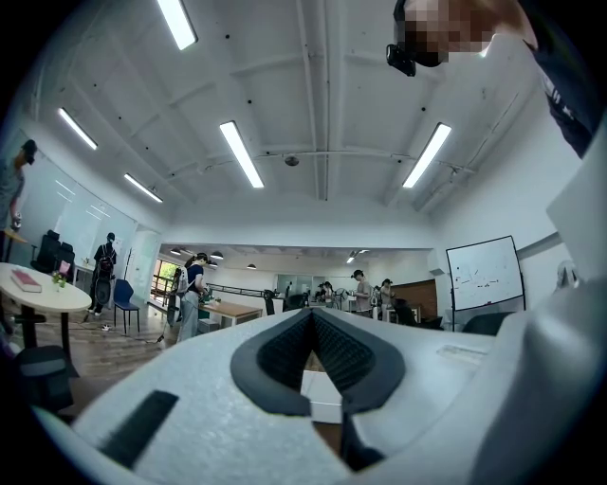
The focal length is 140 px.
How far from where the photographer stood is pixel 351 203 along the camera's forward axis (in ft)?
10.938

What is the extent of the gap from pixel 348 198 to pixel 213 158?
328.2 centimetres

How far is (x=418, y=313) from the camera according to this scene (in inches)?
122.69

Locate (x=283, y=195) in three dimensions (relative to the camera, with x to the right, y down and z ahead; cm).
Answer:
(-60.4, -119.0, 359.4)

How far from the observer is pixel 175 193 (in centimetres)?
350.7

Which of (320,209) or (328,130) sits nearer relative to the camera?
(328,130)

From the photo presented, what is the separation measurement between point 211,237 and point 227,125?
3015mm

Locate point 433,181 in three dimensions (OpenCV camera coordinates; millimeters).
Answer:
(2770, -1303, 2353)

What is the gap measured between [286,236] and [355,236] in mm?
1524

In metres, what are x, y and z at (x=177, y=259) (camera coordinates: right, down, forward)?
(-6.293, 0.883, 5.585)

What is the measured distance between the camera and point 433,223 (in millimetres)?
2908

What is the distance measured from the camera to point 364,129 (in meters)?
1.819

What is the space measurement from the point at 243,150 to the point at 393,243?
3.283 meters

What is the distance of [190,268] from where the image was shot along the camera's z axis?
1.719 metres

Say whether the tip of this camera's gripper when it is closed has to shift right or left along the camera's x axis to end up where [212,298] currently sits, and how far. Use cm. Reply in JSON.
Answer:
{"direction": "left", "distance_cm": 176.9}

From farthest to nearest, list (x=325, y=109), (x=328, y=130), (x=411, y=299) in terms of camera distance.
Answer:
(x=411, y=299), (x=328, y=130), (x=325, y=109)

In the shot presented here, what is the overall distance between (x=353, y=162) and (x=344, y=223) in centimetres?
131.2

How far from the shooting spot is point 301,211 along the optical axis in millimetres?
3387

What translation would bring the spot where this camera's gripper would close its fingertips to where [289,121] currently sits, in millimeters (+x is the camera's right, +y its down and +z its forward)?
(-272, -1963, 1768)

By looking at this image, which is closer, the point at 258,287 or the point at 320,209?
the point at 320,209

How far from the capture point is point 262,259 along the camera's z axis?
590.2 cm

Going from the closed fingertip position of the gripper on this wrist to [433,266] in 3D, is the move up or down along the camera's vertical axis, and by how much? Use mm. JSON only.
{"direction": "down", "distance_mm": 552}

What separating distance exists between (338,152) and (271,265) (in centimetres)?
499.0

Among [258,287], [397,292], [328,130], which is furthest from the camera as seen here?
[258,287]

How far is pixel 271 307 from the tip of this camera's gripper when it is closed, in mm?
2170

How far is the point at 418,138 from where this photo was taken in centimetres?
171.1

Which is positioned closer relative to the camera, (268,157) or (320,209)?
(268,157)
